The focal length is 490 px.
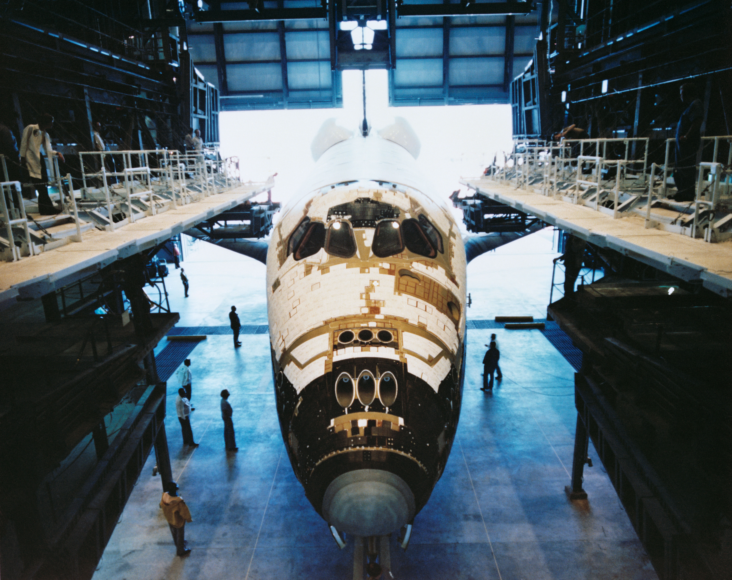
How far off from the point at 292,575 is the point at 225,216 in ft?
43.3

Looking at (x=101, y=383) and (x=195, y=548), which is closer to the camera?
(x=101, y=383)

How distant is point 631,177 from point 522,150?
1541 centimetres

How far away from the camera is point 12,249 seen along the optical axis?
6230mm

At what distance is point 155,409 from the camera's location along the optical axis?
28.2 feet

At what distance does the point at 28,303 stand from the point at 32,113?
5.78 meters

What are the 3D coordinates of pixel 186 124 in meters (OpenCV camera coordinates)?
(-9.13, -8.39, 24.80)

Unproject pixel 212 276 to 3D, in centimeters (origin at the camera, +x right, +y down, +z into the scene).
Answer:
(-906, -78, 2886)

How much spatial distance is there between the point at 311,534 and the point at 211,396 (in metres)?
6.62

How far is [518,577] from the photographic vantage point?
7.73 metres

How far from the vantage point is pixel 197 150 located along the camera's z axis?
72.1 ft

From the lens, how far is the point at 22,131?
13234 mm

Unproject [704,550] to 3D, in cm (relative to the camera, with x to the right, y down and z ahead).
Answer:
(364, 280, 524)

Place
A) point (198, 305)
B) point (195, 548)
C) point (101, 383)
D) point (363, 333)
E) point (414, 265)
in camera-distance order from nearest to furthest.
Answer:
point (363, 333)
point (414, 265)
point (101, 383)
point (195, 548)
point (198, 305)

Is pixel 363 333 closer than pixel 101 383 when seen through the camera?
Yes

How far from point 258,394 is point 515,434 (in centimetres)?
723

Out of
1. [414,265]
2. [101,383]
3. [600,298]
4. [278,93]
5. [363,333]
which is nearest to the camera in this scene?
[363,333]

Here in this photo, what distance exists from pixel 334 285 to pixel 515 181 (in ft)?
41.7

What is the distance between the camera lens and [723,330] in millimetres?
8812

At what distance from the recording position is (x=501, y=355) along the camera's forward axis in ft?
54.6

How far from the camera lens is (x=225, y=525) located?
909cm

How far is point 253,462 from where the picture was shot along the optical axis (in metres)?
11.0

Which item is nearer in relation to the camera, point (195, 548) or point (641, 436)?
point (641, 436)
